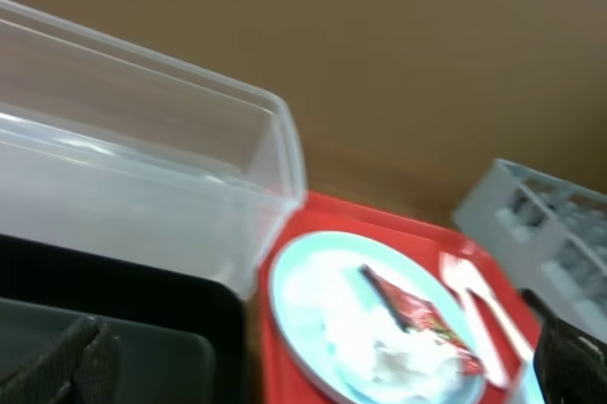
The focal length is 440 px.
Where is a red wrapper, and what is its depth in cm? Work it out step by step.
Position in the image: (414, 312)
Edge pixels: (372, 284), (480, 361)
Apparent size = sqrt((480 - 372)^2 + (361 - 284)^2) = 133 px
Actual size ≈ 10.6 cm
Distance = focal length * actual size / apparent size = 440 * 10.6 / 133 = 35.1 cm
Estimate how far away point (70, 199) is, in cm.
25.1
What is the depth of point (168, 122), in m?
0.410
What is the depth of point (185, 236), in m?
0.276
